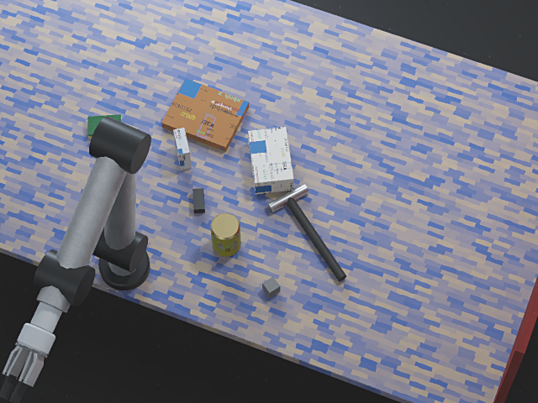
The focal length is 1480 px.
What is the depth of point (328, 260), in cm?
373.3
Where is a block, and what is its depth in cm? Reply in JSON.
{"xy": [198, 201], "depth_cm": 381.1}
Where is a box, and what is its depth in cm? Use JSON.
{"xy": [182, 149], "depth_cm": 380.7}
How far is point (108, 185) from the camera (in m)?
3.301
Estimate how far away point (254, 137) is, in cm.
384.7
